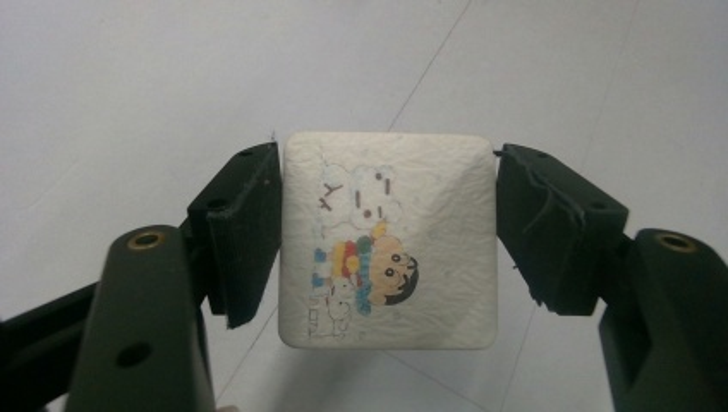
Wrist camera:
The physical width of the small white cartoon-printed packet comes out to 52 millimeters.
